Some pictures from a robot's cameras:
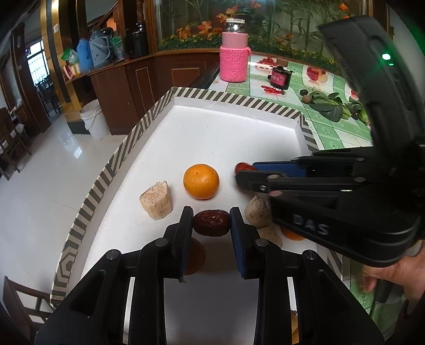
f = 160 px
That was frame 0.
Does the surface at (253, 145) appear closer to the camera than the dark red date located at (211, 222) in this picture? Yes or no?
No.
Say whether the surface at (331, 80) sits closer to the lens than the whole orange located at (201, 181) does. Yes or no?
No.
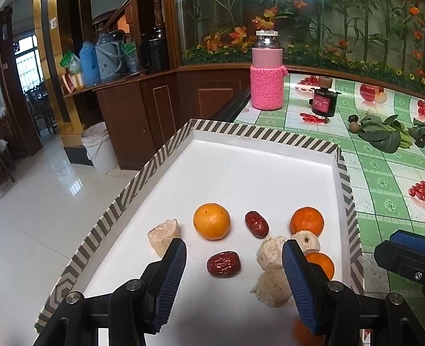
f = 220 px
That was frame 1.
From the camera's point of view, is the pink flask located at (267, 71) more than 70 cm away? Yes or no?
No.
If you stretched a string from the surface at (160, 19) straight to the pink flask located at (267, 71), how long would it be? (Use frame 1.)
130.8 cm.
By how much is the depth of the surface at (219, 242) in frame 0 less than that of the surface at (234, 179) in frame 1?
13.0 cm.
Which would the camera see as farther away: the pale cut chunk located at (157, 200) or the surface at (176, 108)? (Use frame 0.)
The surface at (176, 108).
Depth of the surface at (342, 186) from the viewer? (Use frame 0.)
6.7 cm.
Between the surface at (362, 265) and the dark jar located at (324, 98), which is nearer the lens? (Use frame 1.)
The surface at (362, 265).
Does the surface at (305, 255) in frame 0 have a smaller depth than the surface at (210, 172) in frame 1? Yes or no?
Yes.
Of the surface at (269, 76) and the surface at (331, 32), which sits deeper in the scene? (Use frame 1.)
The surface at (331, 32).
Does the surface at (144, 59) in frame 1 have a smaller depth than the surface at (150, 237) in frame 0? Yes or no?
No.
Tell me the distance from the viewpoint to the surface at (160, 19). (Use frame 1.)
124.0 cm.
